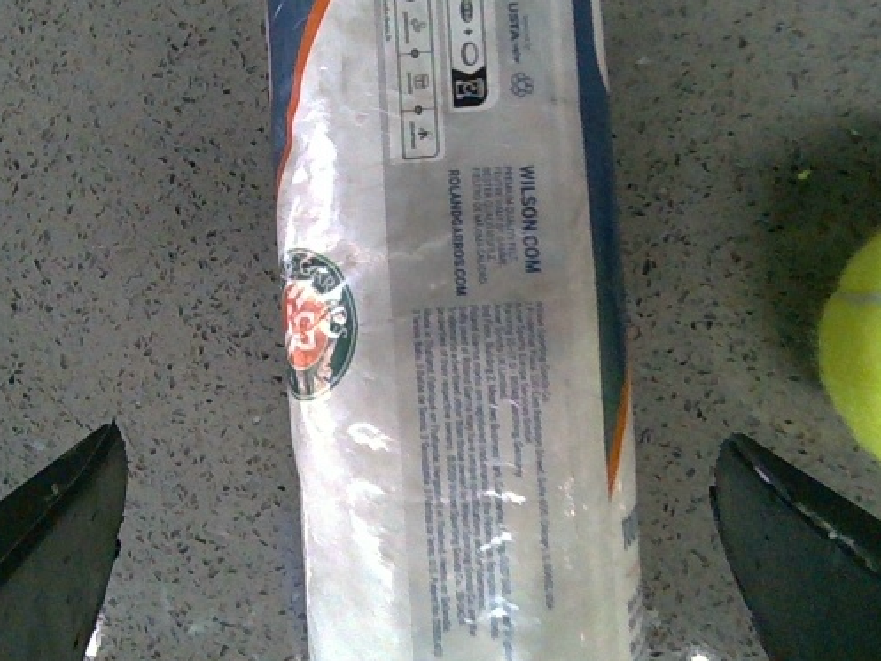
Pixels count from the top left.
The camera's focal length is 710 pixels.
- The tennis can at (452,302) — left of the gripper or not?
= No
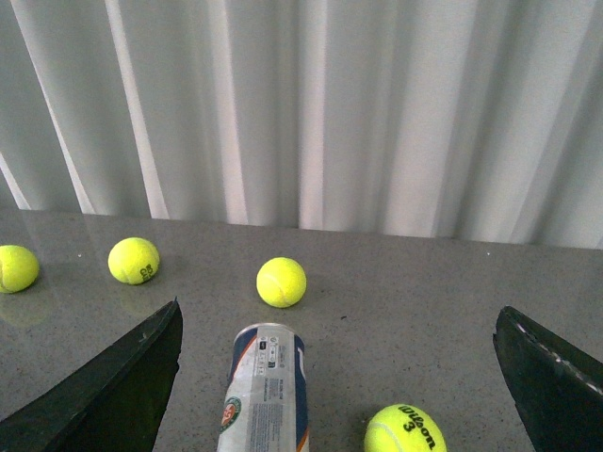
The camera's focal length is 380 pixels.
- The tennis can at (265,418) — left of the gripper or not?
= Yes
